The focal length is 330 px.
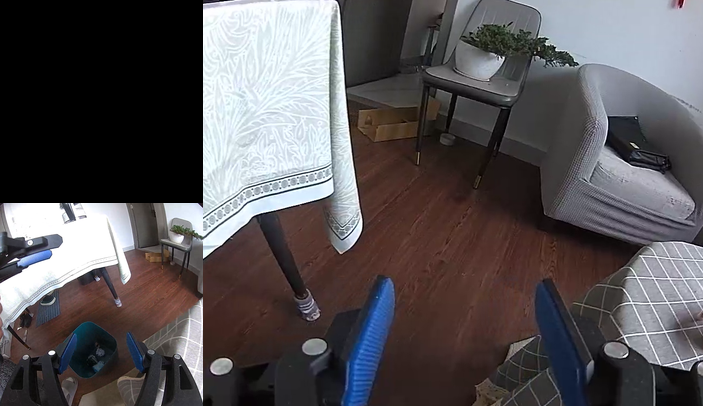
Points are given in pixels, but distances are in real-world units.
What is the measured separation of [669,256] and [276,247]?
2.278 ft

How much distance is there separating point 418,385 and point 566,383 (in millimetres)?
724

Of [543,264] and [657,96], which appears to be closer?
[543,264]

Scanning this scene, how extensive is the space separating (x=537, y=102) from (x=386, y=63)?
4.992ft

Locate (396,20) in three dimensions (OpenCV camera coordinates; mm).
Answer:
(-471, -1503, 2407)

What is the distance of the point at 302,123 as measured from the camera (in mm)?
401

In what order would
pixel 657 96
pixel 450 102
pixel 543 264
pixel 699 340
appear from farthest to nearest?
pixel 450 102, pixel 657 96, pixel 543 264, pixel 699 340

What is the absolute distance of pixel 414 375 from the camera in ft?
2.333

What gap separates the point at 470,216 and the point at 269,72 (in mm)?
1023

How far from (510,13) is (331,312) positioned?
58.89 inches

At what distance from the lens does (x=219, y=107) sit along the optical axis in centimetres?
28.4

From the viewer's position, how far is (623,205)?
1087mm

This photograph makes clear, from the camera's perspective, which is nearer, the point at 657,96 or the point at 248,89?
the point at 248,89

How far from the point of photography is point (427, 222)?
120.3 cm

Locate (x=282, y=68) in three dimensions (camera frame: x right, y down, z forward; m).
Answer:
(-0.209, -0.163, 0.342)

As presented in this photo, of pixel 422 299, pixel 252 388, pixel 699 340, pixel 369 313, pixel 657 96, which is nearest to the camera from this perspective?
pixel 252 388

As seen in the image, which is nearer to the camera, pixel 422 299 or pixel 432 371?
pixel 432 371

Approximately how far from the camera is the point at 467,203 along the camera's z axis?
1357mm

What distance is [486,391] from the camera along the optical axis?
0.610 metres

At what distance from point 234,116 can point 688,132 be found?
61.42 inches

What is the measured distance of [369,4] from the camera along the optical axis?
2.053 meters

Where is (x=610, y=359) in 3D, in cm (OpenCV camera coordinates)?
(4.1, 4.2, 7.4)

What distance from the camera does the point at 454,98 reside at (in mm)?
1699
